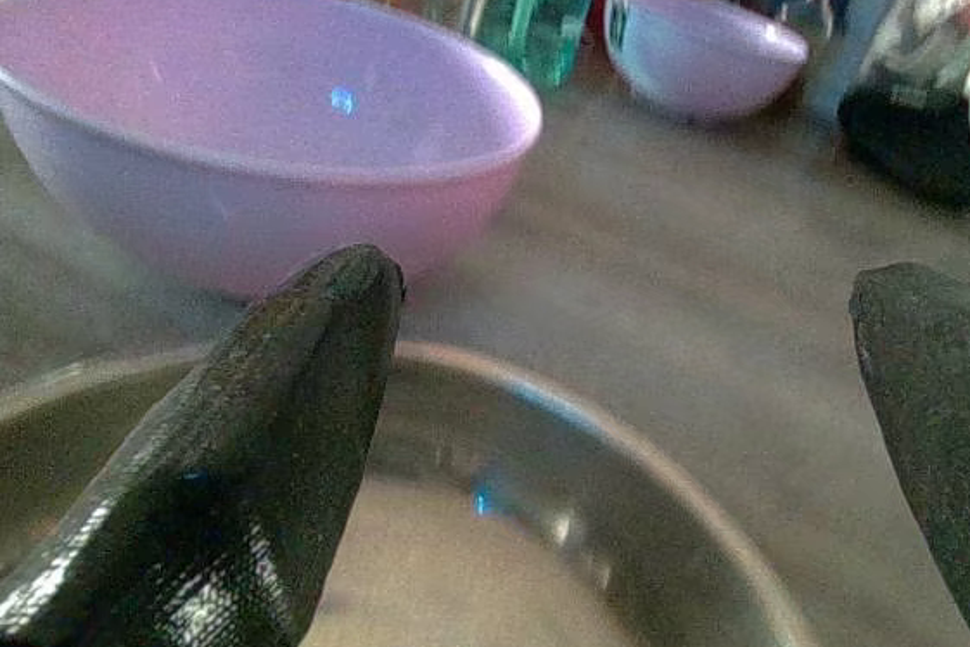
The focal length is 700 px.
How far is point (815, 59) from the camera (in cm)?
50.0
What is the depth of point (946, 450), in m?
0.075
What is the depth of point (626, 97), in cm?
45.0
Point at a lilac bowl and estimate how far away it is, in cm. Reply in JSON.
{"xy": [694, 75], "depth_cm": 40.8}
